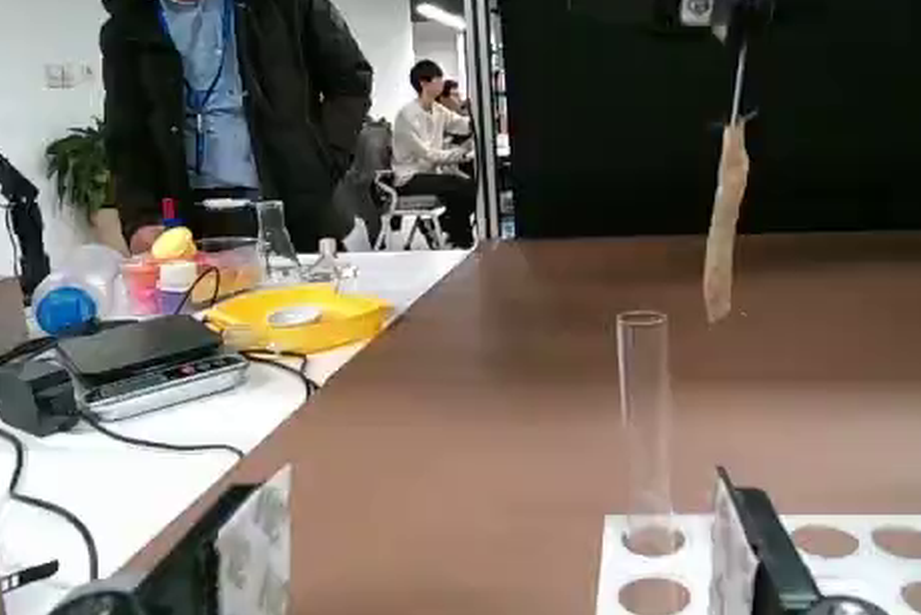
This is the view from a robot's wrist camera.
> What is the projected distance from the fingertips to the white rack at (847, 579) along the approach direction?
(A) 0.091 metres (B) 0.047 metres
A
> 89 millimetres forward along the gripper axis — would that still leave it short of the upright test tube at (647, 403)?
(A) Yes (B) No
A
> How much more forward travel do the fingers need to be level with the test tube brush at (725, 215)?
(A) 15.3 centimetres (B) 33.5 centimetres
B
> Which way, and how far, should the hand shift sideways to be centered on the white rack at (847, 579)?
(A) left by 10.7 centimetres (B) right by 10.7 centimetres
B
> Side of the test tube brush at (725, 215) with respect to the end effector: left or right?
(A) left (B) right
B
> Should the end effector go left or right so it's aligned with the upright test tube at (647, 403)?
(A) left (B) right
B
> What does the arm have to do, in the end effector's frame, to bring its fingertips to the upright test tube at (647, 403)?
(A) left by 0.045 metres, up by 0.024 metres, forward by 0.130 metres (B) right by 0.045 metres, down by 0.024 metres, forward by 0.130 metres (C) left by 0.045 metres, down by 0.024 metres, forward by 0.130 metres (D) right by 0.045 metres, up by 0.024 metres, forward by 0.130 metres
B
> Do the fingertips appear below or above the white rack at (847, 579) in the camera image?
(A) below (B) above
B
